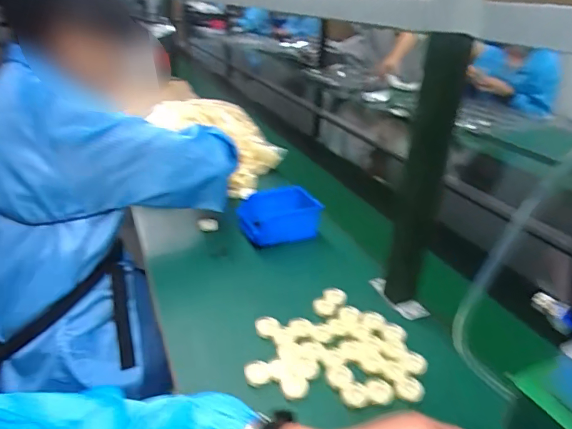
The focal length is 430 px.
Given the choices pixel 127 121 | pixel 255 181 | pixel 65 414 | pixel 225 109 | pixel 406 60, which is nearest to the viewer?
pixel 65 414

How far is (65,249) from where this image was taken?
0.747 m

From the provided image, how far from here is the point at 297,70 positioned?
2.640 metres

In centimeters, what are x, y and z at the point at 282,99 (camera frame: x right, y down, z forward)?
(-1.5, -60.5, 226.5)

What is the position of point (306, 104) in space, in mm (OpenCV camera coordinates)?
(97, -527, 2074)

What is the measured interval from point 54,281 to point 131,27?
0.484m

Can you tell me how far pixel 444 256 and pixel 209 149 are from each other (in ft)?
1.507

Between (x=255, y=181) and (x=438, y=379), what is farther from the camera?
(x=255, y=181)

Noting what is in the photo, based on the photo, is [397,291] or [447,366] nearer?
[447,366]

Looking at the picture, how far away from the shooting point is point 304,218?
2.742ft

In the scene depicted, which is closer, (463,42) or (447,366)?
(463,42)

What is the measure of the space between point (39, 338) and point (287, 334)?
453 millimetres

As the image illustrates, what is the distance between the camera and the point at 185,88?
199.2cm

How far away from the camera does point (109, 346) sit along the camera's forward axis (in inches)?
32.11

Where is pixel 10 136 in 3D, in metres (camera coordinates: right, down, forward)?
(-0.443, -0.125, 0.691)

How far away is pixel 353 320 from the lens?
0.640m

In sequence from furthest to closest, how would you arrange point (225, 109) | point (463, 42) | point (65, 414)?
point (225, 109) → point (463, 42) → point (65, 414)

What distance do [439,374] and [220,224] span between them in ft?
1.570

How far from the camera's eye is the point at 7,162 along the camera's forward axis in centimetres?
68.9

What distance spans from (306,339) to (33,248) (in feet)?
1.579

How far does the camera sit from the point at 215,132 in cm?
89.0

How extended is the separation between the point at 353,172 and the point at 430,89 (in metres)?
1.563

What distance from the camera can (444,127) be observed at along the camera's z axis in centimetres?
60.9
